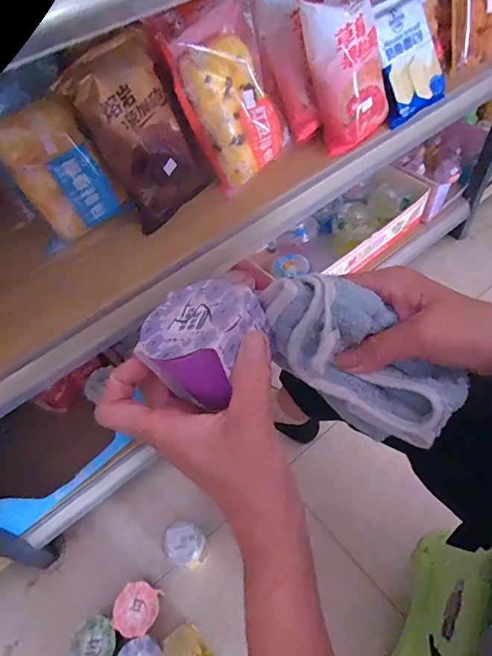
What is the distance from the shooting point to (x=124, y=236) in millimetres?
575

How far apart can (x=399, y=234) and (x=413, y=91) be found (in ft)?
1.207

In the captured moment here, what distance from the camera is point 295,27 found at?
0.571 meters

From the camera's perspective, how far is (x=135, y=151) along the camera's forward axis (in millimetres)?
520

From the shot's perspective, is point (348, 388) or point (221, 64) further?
point (221, 64)

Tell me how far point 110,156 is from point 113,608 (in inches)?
25.70

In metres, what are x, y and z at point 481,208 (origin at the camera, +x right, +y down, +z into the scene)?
(0.588, -0.299, 1.093)

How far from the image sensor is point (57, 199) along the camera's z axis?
53.6 cm

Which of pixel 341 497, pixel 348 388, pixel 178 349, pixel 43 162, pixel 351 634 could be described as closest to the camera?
pixel 178 349

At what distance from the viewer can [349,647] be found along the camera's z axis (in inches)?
25.59

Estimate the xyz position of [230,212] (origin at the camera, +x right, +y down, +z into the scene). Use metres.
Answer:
(-0.023, -0.171, 0.649)

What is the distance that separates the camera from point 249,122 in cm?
57.0

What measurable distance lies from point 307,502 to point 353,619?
0.601 ft

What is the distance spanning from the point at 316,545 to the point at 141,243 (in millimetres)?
571

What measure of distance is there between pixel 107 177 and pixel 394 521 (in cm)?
68.8

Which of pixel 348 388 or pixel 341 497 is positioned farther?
pixel 341 497

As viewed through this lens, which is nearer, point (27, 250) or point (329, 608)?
point (27, 250)

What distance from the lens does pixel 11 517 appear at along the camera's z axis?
24.11 inches

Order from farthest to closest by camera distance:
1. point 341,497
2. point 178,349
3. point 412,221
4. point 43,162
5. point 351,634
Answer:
point 412,221 > point 341,497 > point 351,634 > point 43,162 > point 178,349

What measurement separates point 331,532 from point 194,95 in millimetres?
703

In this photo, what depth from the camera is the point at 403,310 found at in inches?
11.07

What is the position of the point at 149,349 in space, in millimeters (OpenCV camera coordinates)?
(-58, 13, 260)

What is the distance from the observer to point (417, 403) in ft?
0.936
